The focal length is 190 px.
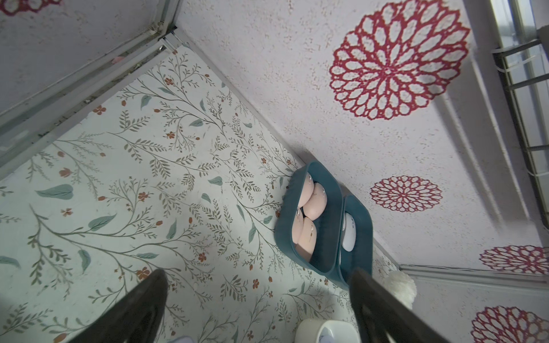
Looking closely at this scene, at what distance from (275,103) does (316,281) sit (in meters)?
0.44

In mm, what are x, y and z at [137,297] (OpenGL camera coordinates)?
(-48, -46, -74)

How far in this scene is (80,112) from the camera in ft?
0.93

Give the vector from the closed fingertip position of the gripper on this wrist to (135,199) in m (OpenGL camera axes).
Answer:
(-0.192, 0.009, -0.199)

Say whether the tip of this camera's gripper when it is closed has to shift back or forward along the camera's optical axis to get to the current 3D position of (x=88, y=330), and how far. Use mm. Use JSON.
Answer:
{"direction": "back", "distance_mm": 35}

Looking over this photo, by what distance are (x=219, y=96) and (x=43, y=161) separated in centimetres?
30.9

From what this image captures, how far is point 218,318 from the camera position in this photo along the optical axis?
322 mm

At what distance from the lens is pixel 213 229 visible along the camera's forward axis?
1.166 feet

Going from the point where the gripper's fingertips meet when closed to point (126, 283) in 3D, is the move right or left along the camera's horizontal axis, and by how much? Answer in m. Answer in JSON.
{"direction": "left", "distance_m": 0.184}

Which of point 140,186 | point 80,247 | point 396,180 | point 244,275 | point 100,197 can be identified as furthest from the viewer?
point 396,180

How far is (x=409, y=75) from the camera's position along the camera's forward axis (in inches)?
14.09

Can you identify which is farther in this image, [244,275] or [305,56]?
[305,56]

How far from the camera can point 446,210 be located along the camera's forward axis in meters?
0.55

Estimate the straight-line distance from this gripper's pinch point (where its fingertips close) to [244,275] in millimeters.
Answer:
309

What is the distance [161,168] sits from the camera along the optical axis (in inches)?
12.90

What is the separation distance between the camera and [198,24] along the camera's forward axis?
0.44 metres

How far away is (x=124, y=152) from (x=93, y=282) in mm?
170

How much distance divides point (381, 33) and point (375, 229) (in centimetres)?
66.3

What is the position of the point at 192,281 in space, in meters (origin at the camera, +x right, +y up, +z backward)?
(-0.112, -0.170, -0.312)

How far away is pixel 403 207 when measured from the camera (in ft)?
2.01

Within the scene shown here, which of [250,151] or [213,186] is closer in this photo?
[213,186]

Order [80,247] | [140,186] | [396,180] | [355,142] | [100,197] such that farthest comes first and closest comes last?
[396,180] → [355,142] → [140,186] → [100,197] → [80,247]

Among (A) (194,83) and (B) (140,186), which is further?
(A) (194,83)

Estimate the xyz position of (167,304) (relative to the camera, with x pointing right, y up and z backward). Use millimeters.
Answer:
(-139, -187, -285)

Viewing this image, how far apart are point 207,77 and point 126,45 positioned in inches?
6.19

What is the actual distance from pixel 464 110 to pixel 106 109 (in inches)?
24.97

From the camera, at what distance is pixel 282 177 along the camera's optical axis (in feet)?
1.66
